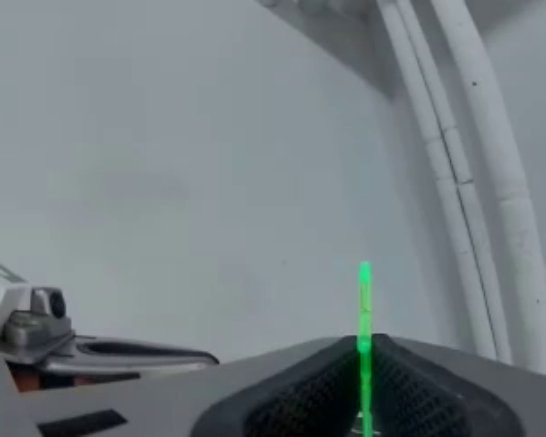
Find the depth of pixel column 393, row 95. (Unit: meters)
1.068 meters
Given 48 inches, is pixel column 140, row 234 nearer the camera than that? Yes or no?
yes
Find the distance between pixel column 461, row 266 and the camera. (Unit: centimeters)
68.4 centimeters
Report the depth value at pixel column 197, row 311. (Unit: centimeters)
77.3 centimeters
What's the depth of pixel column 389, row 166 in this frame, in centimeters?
103.4 centimeters
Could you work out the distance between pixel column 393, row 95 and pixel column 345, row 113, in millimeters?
299 millimeters
